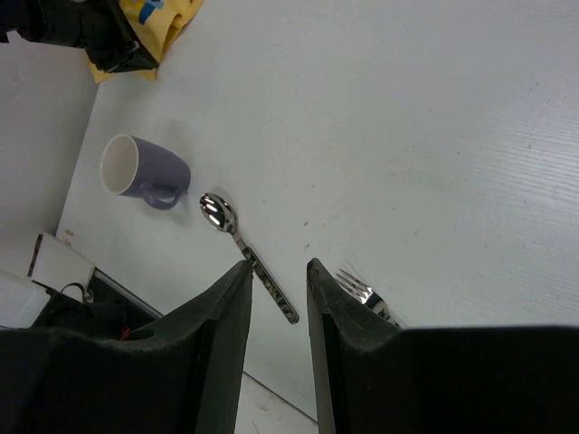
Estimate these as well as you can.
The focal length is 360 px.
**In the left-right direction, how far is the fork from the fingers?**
Right 9.3 centimetres

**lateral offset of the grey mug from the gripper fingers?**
Left 18.3 centimetres

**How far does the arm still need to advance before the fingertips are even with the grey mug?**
25.9 centimetres

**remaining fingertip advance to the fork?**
9.9 centimetres

